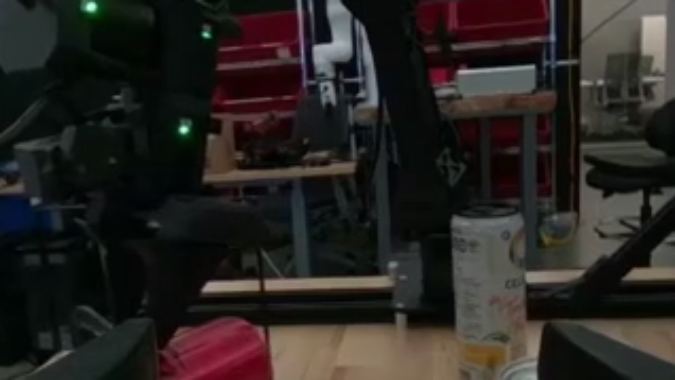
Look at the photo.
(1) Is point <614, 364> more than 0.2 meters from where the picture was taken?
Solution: No
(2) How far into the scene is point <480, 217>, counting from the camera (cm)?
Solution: 54.8 centimeters
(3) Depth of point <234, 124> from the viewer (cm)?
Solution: 302.3 centimeters
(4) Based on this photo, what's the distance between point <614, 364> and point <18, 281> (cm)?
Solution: 320.9 centimeters
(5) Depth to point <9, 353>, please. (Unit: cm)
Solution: 291.1 centimeters
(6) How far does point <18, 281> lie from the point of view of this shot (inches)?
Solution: 115.4 inches
